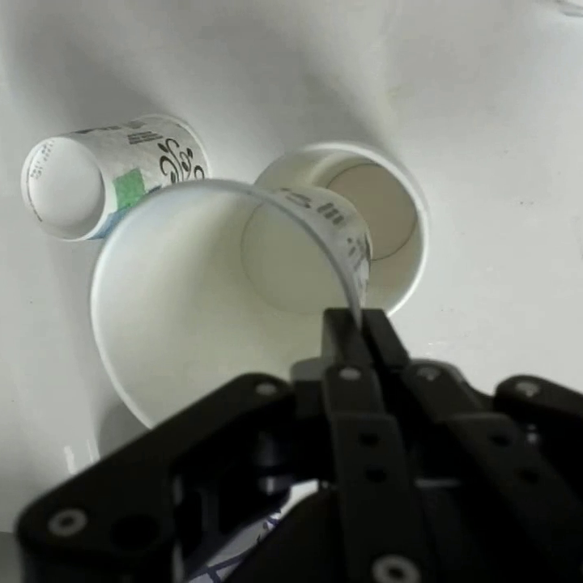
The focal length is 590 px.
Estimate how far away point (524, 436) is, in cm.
9.9
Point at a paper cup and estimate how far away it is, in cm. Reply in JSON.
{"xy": [95, 168], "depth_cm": 33.3}
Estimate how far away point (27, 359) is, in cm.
53.3
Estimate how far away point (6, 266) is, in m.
0.514
